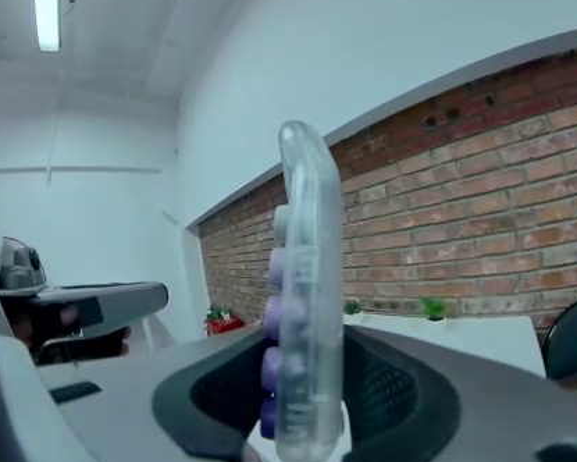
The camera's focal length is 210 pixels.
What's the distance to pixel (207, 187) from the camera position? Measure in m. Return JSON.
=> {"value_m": 1.52}
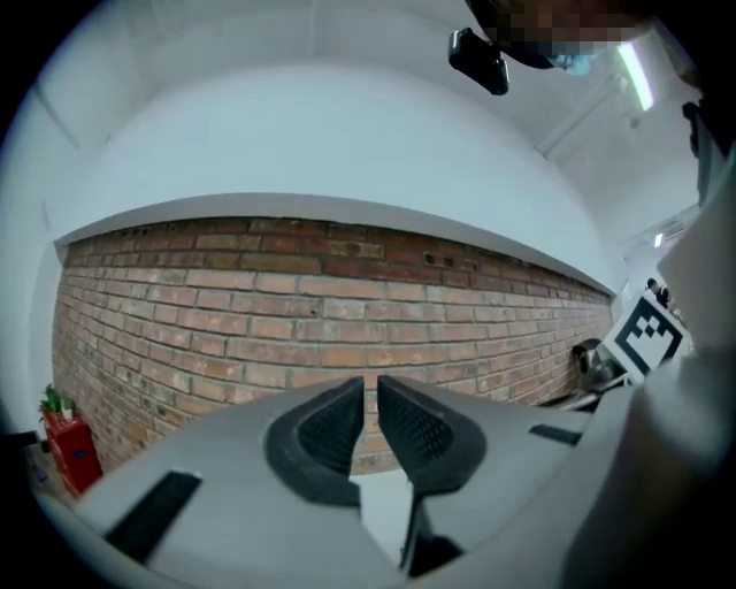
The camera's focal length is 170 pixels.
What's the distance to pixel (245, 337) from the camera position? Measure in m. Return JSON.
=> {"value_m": 0.37}
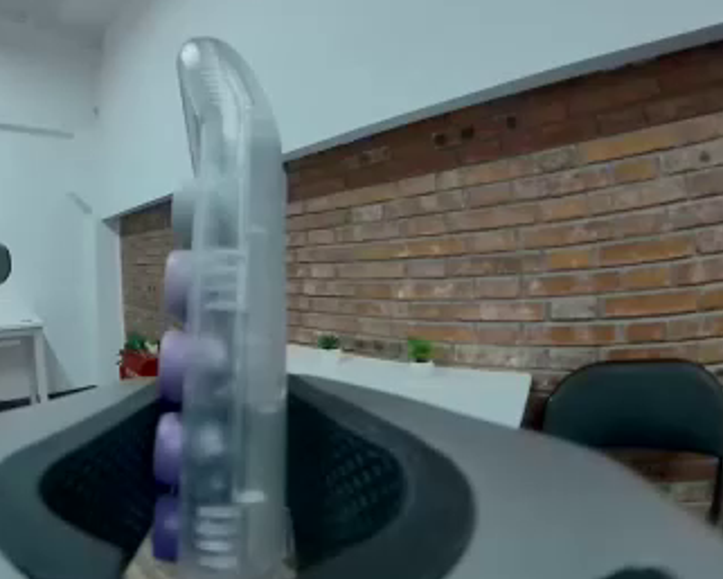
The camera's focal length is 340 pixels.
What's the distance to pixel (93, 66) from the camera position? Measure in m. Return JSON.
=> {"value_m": 1.71}
